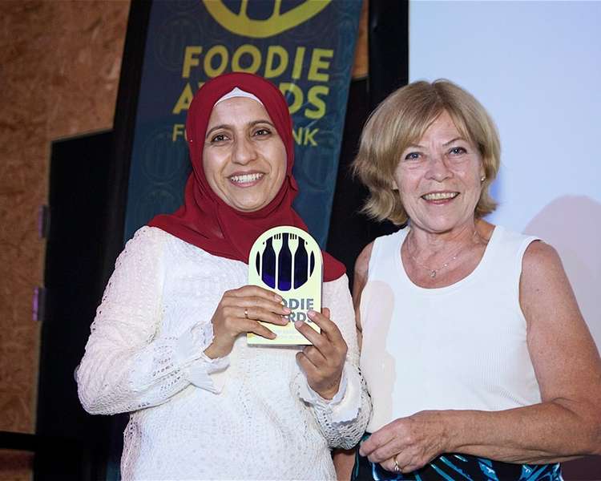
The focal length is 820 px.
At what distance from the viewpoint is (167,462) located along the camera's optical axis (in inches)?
76.7

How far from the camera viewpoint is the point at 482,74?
285 centimetres

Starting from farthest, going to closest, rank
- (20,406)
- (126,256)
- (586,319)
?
(20,406) → (586,319) → (126,256)

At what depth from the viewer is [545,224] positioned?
2.71 metres

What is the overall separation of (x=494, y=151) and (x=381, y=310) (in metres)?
0.55

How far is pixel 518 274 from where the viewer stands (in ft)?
6.89

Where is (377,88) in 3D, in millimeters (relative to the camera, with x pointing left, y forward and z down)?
(-285, 3008, -559)

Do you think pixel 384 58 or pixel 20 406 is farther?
pixel 20 406

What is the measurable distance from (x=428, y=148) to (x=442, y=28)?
87cm

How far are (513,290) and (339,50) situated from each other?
132 cm

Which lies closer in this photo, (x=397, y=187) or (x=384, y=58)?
(x=397, y=187)

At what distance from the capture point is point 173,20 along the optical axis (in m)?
3.31

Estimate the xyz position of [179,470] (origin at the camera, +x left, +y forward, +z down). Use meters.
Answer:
(0.29, 1.94, 0.55)

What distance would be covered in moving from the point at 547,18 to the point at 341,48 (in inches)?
28.9

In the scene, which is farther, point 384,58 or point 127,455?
point 384,58

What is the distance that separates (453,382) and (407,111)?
0.75 m

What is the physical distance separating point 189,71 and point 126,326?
155cm

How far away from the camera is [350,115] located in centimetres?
328

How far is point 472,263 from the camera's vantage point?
2219mm

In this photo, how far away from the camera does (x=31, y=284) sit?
13.6 feet

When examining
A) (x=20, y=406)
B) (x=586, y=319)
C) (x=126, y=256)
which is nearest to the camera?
(x=126, y=256)

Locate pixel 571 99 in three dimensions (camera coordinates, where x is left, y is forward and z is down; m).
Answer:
(-0.90, 2.70, -0.47)

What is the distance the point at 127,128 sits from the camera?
3314 mm
